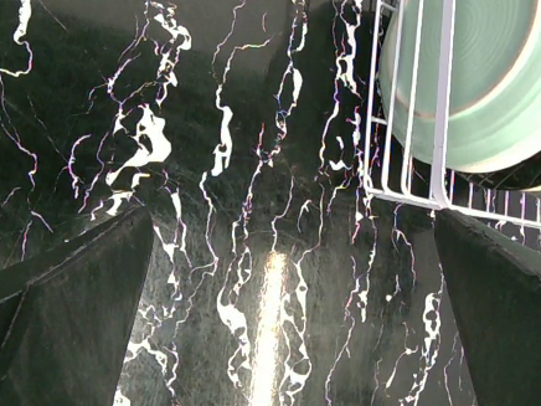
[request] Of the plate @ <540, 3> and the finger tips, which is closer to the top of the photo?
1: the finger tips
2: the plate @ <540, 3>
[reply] 2
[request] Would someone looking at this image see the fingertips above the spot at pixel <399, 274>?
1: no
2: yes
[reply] 2
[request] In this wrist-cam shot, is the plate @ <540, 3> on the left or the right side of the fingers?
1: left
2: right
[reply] 2
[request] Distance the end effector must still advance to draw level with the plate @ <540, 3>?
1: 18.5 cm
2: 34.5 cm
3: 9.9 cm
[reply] 1
